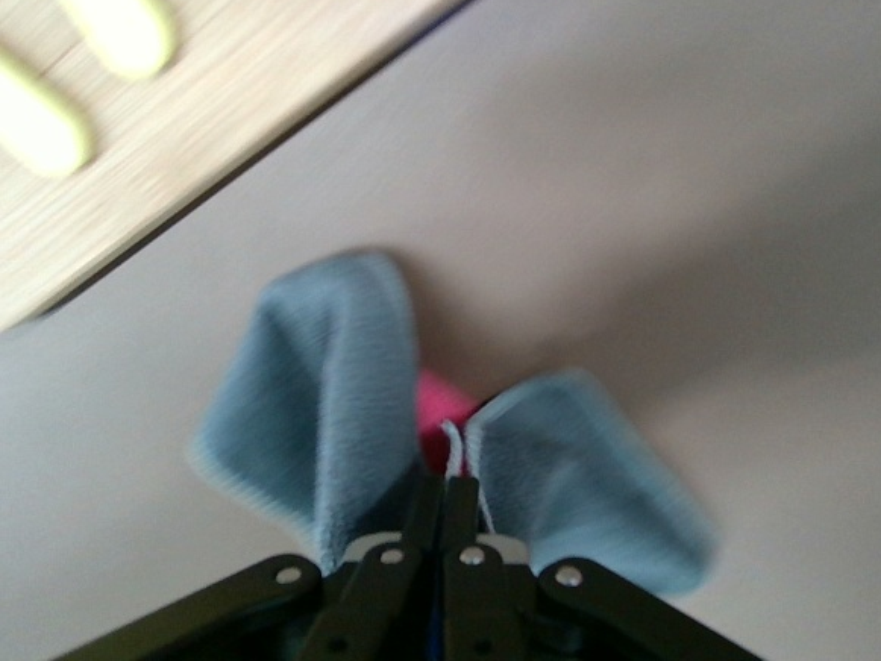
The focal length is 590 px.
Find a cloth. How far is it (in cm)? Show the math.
Position in the image: (551, 447)
Edges: (241, 347), (658, 592)
Apparent size = √((658 - 241)² + (592 - 347)²) = 484 px
Physical size ≈ 18.8 cm
Distance from the camera = focal length × physical size / apparent size = 590 × 18.8 / 484 = 22.9 cm
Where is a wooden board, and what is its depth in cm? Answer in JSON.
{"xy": [288, 15], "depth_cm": 17.5}
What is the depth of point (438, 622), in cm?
11.8
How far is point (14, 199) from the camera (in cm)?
20.6
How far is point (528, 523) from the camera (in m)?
0.197
